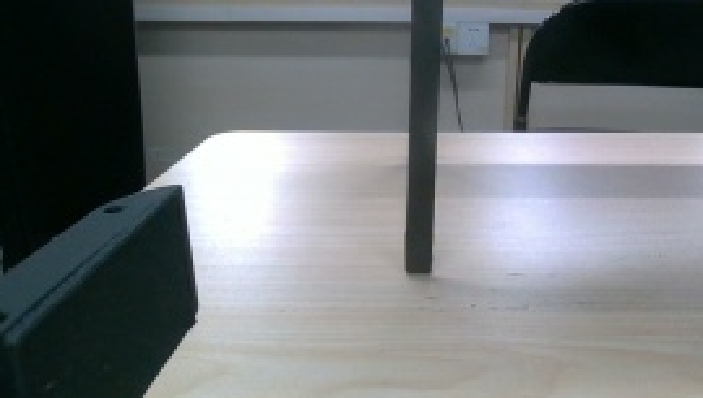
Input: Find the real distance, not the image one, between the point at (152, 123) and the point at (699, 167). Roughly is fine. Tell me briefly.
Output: Estimated: 1.36 m.
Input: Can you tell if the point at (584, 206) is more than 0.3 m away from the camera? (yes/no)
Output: yes
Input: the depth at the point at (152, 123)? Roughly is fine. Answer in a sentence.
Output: It's roughly 1.53 m from the lens.
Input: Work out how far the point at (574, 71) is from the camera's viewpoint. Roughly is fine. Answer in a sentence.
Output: The depth is 0.94 m.
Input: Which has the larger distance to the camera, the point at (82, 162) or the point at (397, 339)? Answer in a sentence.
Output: The point at (82, 162) lies farther out.
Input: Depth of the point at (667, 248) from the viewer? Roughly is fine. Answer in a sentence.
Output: The camera is 0.33 m from the point at (667, 248).
